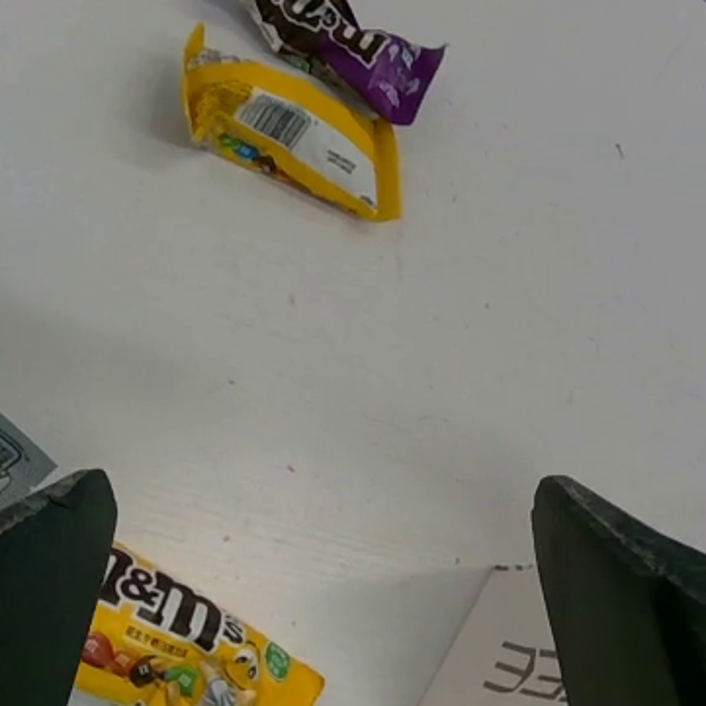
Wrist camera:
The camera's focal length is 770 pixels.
What is the projected distance from the fingertips to the yellow packet at (264,118) along the approach direction?
About 23.8 cm.
With a tolerance of 4 cm, is the gripper pointed at the yellow packet at (264,118)? (yes/no)
No.
